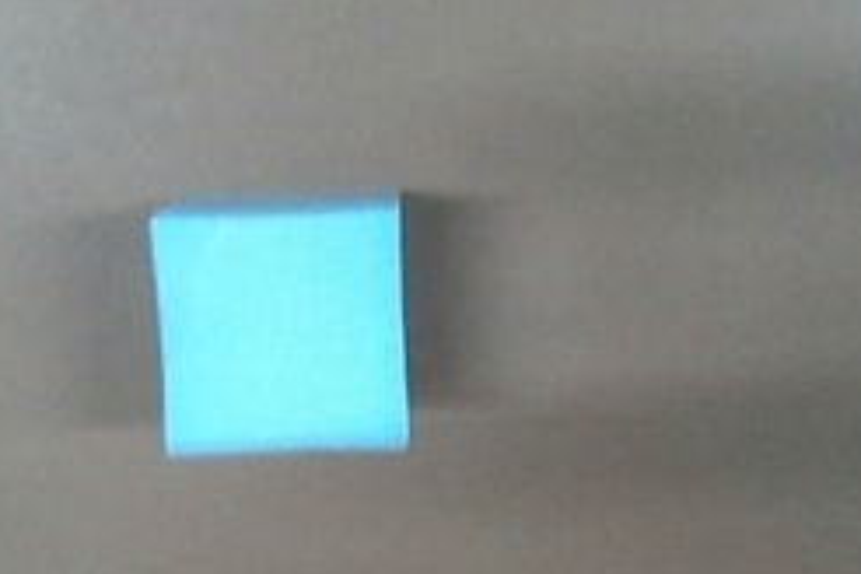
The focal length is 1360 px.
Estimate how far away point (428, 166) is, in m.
0.381
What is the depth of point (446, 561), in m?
0.403
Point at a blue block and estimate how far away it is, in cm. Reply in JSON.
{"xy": [278, 292], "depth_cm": 32.4}
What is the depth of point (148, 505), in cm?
40.0
